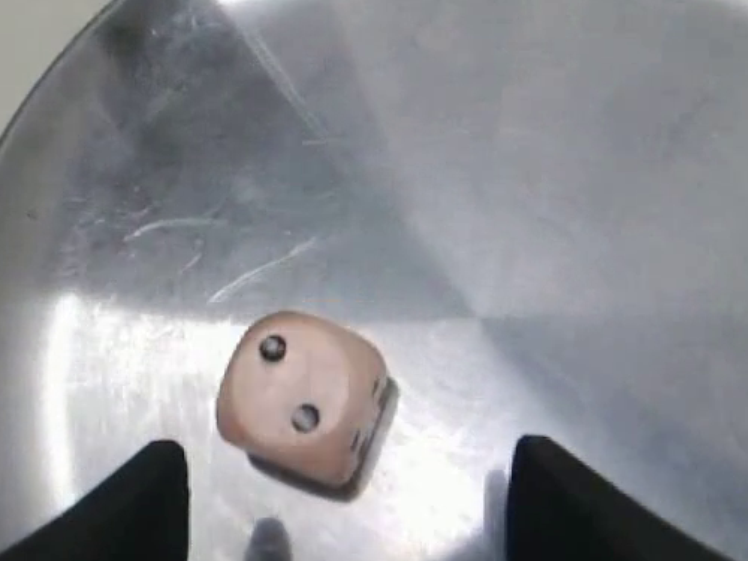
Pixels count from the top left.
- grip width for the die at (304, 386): 3 centimeters
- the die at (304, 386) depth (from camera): 15 centimeters
